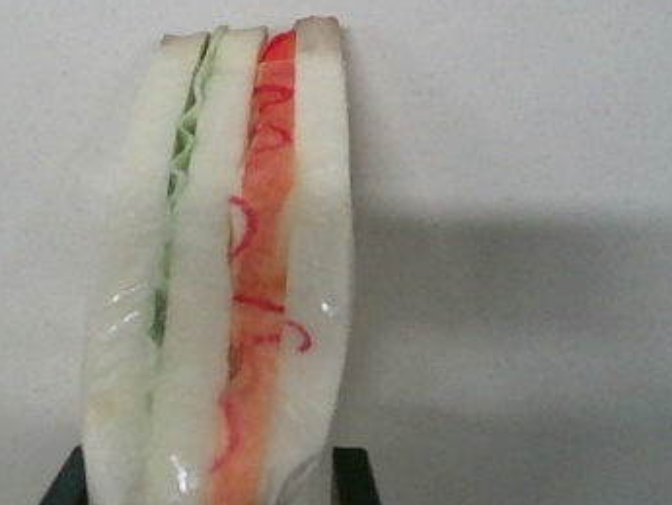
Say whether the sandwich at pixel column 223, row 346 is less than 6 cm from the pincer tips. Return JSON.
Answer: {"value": true}
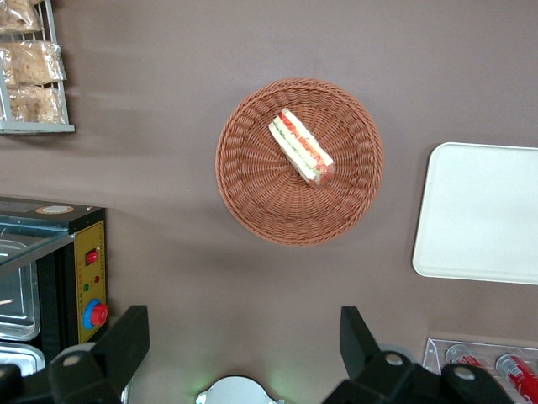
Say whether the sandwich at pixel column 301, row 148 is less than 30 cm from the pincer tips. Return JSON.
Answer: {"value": false}
